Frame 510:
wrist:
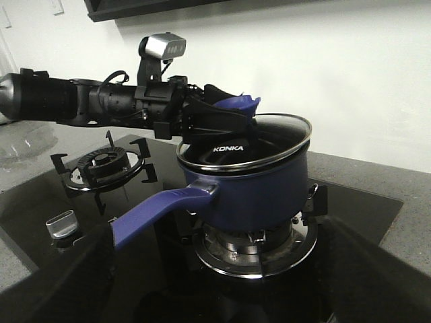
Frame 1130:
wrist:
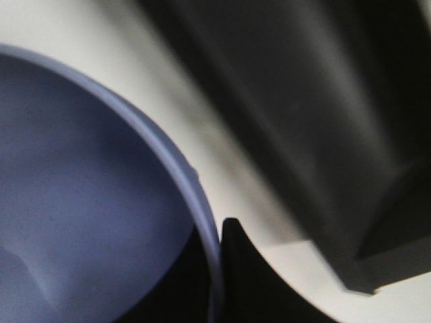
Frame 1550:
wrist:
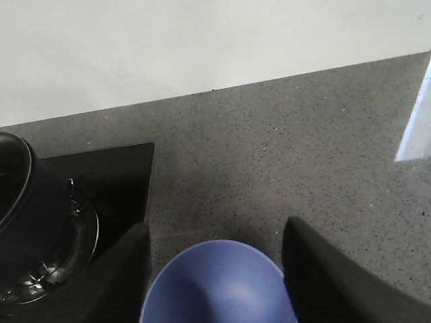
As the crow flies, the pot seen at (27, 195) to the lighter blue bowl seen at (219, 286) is 22.7 cm.
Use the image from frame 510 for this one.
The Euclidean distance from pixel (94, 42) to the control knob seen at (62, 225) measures 73.6 cm.
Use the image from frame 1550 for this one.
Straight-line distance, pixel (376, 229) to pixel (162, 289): 25.3 cm.
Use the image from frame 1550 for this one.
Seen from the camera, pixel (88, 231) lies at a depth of 46.1 cm.
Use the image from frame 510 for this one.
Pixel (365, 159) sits 62.4 cm from the camera.
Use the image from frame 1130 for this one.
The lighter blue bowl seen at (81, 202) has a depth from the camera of 15.5 cm.
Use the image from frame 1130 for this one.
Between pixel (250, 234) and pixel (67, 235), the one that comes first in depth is pixel (67, 235).
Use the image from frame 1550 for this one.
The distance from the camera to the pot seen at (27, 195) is 34.5 cm.
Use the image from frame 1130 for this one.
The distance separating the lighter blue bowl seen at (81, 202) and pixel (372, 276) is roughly 25.2 cm.
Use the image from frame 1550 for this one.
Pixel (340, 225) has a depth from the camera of 40.2 cm.
